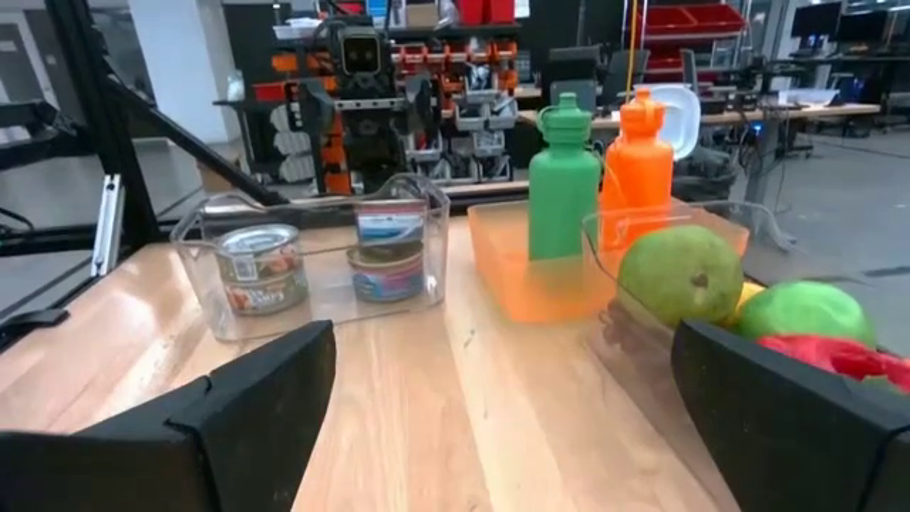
- lateral offset of the green pear from the gripper fingers?
a. 135 mm left
b. 135 mm right
- b
- How far to go forward till I'm level with the green pear?
a. 182 mm
b. 335 mm
- a
